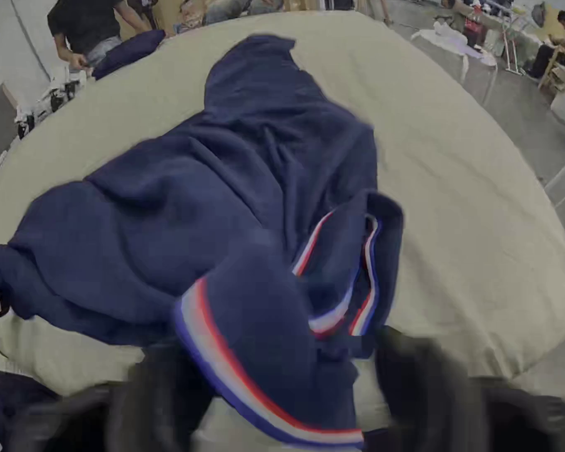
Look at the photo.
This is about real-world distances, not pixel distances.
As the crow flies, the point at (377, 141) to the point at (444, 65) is 0.68 metres.
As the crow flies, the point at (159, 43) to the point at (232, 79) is 0.71 metres.
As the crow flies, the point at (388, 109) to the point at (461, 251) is 0.21 metres.
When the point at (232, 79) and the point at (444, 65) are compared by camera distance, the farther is the point at (444, 65).
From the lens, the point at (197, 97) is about 0.34 metres away.
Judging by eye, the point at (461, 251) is 0.17 metres from the camera.
